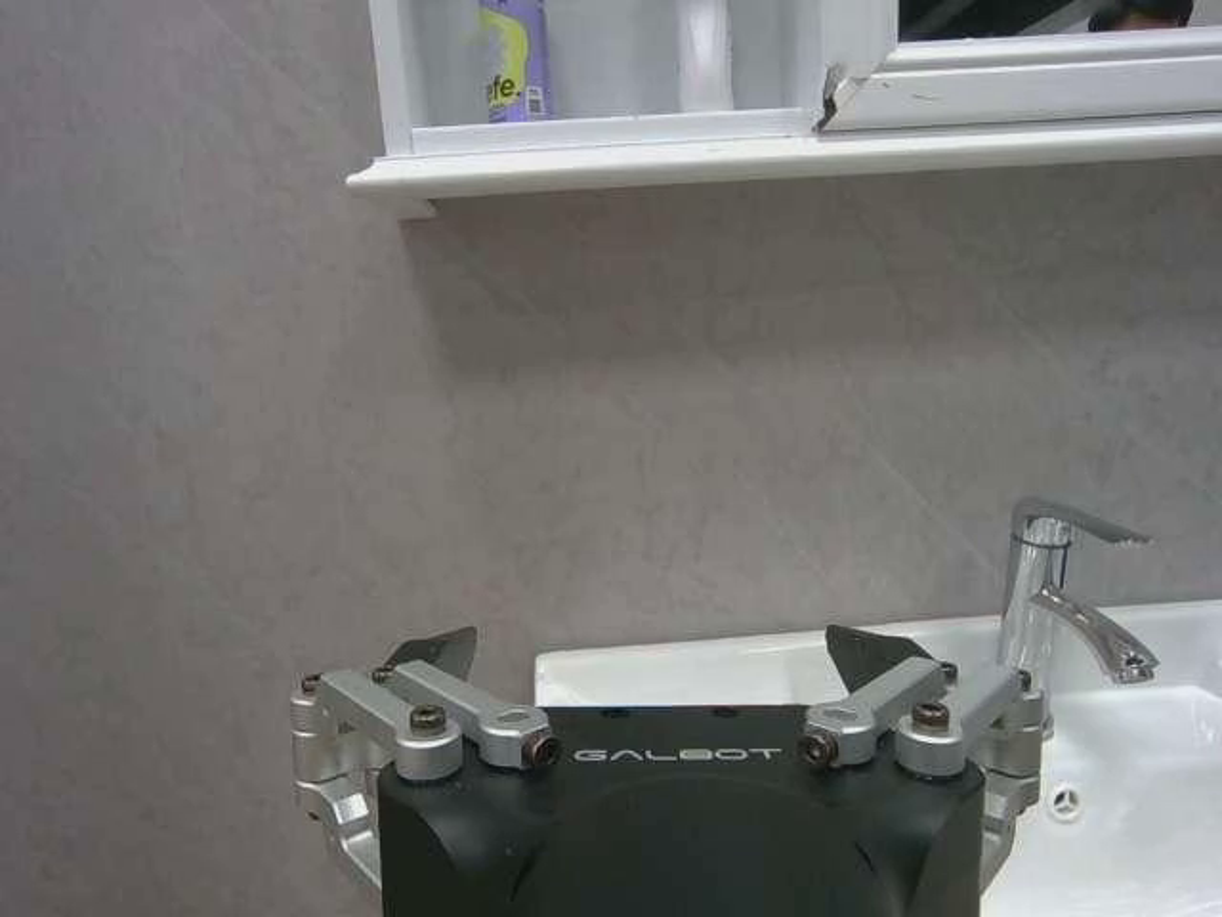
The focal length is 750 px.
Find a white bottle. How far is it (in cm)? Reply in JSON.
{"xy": [703, 41], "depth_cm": 49.5}
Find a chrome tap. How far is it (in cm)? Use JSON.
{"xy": [1054, 574], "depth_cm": 56.1}
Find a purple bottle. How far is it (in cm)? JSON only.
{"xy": [510, 56], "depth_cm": 49.1}
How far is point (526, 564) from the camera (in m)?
0.64
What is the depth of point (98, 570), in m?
0.63
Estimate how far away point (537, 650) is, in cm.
65.5
